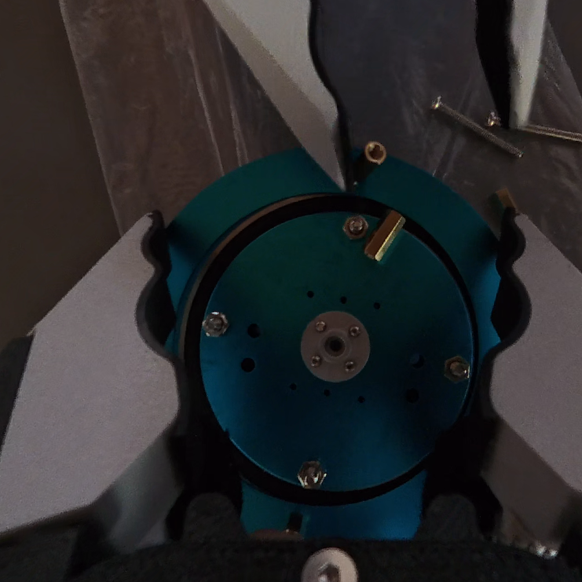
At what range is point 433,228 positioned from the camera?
13.6cm

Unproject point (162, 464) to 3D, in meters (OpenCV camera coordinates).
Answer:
(-0.017, 0.024, 0.071)

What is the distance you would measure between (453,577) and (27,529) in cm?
5.1

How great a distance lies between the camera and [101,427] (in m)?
0.075

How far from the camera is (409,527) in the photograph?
13.3 cm

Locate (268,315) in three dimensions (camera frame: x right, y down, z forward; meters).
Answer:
(-0.005, 0.006, 0.142)

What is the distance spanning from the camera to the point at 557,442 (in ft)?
0.217

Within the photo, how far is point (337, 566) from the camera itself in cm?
5.4

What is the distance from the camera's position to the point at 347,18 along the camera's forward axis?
0.168 m

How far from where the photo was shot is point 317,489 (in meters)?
0.137

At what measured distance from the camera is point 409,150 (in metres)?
0.163

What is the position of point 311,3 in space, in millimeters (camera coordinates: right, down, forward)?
(5, -63, 97)

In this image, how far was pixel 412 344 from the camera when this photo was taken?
135 millimetres
